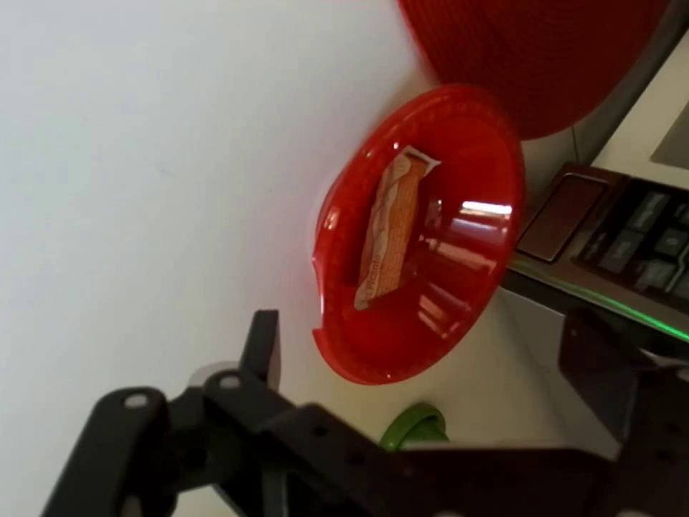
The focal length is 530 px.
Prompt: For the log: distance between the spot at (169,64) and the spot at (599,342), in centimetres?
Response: 16.2 cm

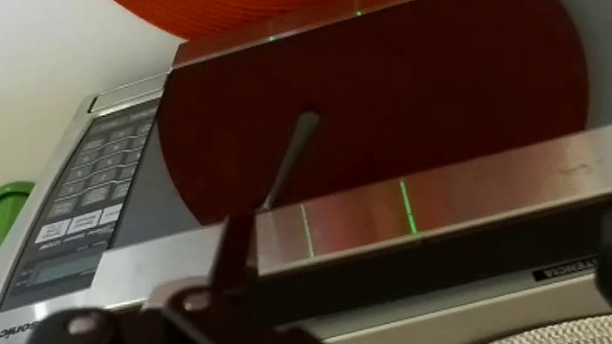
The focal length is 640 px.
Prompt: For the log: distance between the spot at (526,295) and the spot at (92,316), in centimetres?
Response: 19.6 cm

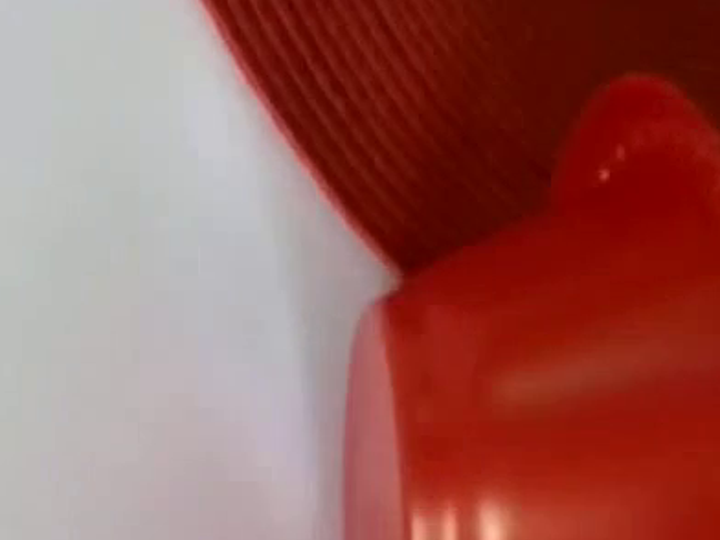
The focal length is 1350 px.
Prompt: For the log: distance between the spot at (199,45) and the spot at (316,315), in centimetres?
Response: 5.3 cm

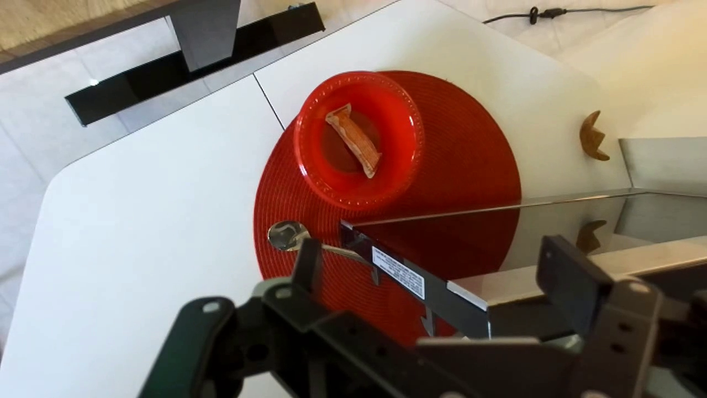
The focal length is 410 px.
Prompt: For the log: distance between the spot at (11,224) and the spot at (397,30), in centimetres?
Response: 99.2 cm

